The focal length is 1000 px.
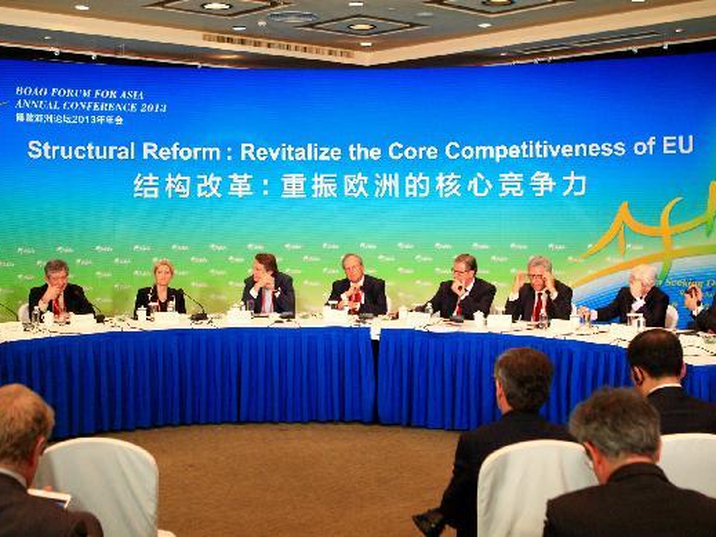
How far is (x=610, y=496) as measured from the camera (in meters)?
2.24

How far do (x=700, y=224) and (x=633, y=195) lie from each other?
601 millimetres

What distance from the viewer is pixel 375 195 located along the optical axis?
364 inches

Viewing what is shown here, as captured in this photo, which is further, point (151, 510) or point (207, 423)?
point (207, 423)

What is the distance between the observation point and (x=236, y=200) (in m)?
9.11

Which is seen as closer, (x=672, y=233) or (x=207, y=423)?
(x=207, y=423)

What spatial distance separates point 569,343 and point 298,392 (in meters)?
1.86

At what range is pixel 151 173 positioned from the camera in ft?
29.0

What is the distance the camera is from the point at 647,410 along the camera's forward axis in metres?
2.40

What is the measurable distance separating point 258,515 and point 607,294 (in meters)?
4.85

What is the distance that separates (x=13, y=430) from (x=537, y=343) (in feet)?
14.4

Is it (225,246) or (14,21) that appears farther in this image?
(225,246)

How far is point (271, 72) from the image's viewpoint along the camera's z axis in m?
9.07

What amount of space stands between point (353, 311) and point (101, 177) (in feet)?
9.33

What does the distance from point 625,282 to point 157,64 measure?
4.62 metres

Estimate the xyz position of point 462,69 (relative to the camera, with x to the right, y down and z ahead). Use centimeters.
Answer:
(94, -179, 904)

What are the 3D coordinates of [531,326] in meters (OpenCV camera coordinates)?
(1.15, 0.38, 6.65)

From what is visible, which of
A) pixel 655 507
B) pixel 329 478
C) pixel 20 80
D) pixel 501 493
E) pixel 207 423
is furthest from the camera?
pixel 20 80

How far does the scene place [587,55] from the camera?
29.4ft

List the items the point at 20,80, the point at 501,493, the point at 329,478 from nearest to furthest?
the point at 501,493 → the point at 329,478 → the point at 20,80

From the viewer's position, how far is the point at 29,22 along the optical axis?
7619 millimetres

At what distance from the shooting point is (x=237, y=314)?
7044mm

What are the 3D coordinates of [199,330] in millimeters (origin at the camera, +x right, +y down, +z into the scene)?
(-1072, 420, 6694)
